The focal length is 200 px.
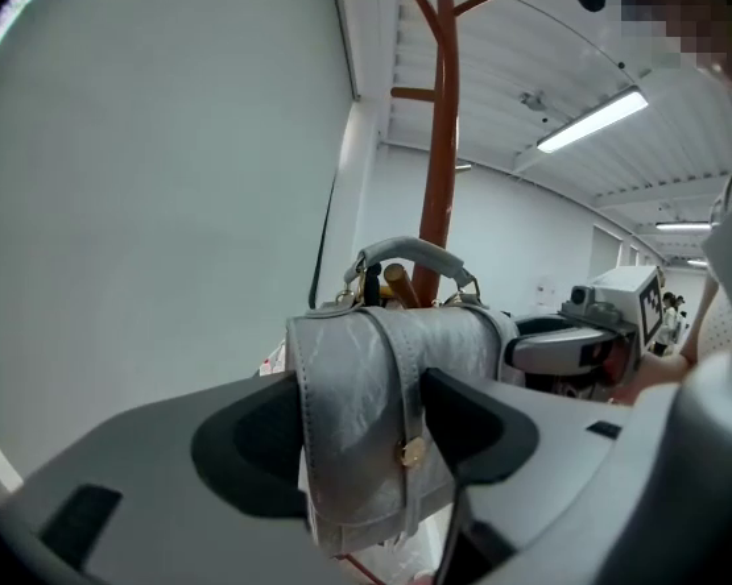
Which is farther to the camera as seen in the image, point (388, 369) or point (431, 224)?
point (431, 224)

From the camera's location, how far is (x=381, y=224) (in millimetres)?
2542

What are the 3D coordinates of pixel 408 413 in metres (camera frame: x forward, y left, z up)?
(0.091, -0.021, -0.060)

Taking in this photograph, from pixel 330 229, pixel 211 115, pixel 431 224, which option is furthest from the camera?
pixel 330 229

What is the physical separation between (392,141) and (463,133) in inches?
37.56

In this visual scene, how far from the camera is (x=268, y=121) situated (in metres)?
0.489

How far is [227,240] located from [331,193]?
1233mm

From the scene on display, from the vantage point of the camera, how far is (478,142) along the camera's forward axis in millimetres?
2049

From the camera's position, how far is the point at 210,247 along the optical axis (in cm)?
43.6

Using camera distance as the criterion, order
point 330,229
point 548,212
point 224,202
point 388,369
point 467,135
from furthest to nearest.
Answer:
1. point 548,212
2. point 467,135
3. point 330,229
4. point 224,202
5. point 388,369

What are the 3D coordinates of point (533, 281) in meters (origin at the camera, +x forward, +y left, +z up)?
(2.568, -2.612, 0.128)

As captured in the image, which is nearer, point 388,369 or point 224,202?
point 388,369

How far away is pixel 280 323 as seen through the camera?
3.459 feet

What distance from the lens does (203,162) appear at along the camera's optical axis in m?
0.325

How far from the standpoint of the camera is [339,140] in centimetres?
132.0

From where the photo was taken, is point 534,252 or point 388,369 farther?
point 534,252

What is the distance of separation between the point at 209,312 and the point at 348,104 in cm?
181.0

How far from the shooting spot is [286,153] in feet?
2.226

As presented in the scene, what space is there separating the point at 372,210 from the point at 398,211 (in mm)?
354

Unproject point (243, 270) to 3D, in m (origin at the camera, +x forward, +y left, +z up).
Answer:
(0.615, 0.418, 0.069)

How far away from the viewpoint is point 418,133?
7.130 feet

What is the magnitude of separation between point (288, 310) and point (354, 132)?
1.546 metres

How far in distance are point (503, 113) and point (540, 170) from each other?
1311 millimetres
